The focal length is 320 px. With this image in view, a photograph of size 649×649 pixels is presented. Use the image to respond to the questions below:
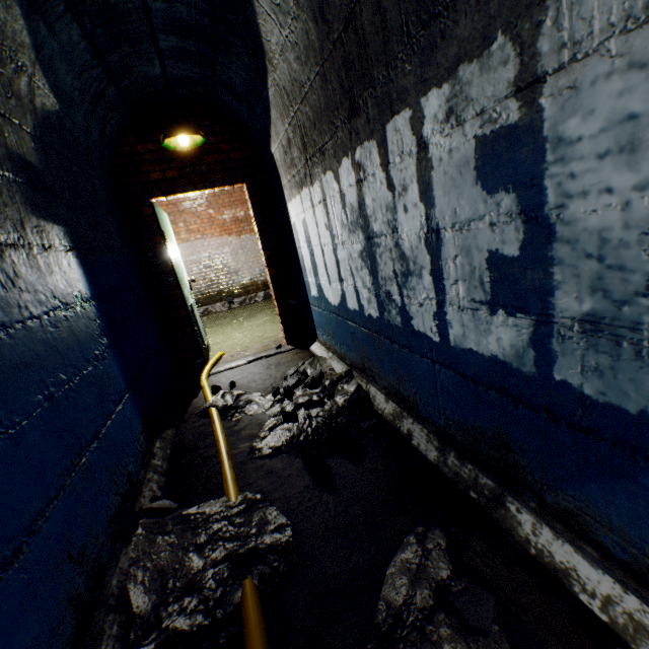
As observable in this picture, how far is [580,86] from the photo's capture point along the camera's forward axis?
75 cm

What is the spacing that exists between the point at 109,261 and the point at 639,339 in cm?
320

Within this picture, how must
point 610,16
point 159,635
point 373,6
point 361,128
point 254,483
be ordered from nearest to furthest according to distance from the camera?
point 610,16, point 159,635, point 373,6, point 361,128, point 254,483

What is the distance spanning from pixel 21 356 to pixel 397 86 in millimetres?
1857

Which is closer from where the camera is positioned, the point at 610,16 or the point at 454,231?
the point at 610,16

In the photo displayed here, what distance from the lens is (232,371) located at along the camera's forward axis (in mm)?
3988

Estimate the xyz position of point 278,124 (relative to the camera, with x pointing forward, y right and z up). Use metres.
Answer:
(2.89, -0.41, 1.79)

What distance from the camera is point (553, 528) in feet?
3.91

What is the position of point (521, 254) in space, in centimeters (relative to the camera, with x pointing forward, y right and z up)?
(102, 62, 22)

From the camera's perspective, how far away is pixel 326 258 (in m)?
2.81

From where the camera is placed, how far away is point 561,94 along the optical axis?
0.79 metres

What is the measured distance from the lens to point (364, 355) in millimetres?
2596

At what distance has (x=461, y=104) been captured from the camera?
3.51ft

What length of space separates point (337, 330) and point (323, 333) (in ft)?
1.70

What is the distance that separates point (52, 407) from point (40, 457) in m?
0.24

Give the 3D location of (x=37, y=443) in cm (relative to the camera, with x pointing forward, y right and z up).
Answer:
(121, -107, -45)

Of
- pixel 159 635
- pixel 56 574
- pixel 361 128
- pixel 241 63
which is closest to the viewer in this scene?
pixel 56 574

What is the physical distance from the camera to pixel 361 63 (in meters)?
1.52

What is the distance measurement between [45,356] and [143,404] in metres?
1.15

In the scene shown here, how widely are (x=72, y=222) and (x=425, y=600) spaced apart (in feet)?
9.16

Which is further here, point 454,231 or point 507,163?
point 454,231

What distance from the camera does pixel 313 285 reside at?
11.3ft
